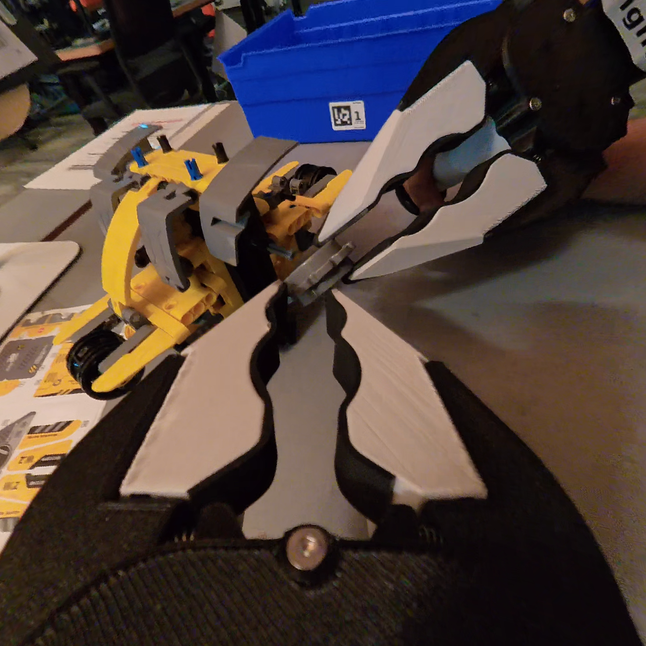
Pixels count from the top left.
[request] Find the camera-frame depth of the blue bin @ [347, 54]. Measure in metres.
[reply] Roughly 0.353 m from the viewpoint.
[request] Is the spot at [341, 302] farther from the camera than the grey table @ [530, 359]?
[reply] no
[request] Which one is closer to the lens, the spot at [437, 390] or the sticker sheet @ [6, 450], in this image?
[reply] I'd say the spot at [437, 390].
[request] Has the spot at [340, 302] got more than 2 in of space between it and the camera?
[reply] yes
